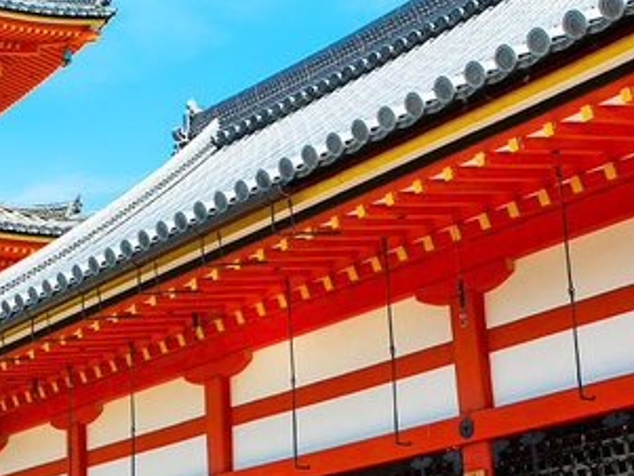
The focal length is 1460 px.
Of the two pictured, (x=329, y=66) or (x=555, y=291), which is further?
(x=329, y=66)

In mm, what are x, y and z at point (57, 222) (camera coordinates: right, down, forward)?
(-3585, -217, 19970)

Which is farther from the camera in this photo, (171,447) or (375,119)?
(171,447)

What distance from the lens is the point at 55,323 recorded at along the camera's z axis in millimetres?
9838

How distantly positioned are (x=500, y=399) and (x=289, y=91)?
291 inches

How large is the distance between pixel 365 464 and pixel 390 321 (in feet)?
2.92

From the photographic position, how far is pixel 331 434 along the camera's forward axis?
30.9ft

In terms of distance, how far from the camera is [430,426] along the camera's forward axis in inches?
337

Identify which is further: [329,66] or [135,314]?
[329,66]

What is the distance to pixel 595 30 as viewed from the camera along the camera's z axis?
602cm

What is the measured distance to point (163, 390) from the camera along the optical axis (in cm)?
1096

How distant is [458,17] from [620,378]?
5.73 meters

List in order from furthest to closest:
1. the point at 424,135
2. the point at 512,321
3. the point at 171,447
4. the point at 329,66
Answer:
the point at 329,66 > the point at 171,447 > the point at 512,321 > the point at 424,135

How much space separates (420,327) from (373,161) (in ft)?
6.11

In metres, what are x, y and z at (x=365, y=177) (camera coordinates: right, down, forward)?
(0.24, -0.31, 7.47)

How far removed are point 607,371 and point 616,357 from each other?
9cm

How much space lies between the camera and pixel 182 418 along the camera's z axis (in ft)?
35.2

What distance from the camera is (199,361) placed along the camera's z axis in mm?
10436

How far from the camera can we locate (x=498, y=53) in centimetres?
639

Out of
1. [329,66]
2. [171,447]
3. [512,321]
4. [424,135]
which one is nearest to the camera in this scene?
[424,135]

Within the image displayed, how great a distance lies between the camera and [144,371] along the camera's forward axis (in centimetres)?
1096

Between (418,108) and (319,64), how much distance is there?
27.5ft

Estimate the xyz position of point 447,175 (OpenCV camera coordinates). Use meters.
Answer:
(0.64, -0.31, 7.30)
